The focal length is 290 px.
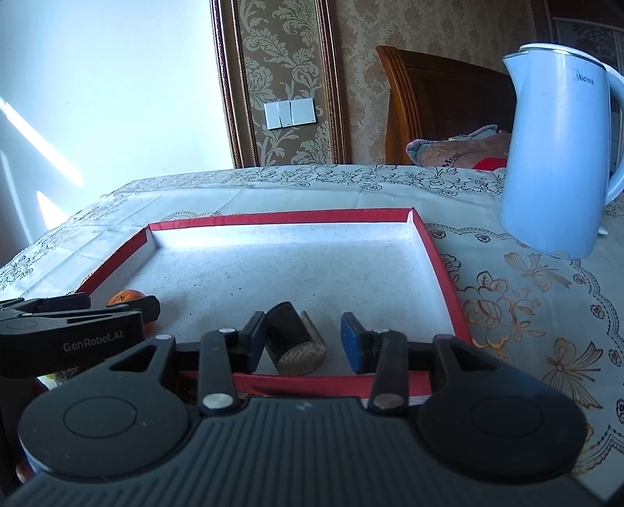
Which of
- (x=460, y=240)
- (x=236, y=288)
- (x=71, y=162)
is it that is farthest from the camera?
(x=71, y=162)

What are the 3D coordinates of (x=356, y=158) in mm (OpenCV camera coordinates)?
(216, -361, 1134)

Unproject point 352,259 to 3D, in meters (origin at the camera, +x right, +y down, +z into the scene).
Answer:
(0.046, 0.012, 0.272)

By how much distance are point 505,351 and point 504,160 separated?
1.02 meters

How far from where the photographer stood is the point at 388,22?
93.2cm

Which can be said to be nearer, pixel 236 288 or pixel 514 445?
pixel 514 445

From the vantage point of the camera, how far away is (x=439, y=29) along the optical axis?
1.03 meters

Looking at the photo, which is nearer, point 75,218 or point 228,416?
point 228,416

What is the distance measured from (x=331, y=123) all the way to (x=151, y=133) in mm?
627

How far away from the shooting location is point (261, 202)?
43.1 cm

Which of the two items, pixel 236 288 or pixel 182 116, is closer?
pixel 236 288

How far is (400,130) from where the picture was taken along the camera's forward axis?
1050 millimetres

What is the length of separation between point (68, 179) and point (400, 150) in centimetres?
126.2

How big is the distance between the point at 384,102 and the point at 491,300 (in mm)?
1117

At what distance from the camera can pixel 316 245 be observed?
0.983 feet

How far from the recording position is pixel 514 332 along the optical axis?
167 millimetres

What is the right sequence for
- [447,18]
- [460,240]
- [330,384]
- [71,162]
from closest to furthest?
[330,384]
[460,240]
[71,162]
[447,18]

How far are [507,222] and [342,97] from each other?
0.87 m

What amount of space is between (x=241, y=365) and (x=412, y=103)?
117.9 centimetres

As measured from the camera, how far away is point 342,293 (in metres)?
0.23

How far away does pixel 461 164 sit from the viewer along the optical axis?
0.85 m

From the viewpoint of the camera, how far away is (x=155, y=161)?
85.1 cm

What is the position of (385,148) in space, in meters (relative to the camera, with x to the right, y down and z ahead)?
(0.352, -0.425, 1.168)
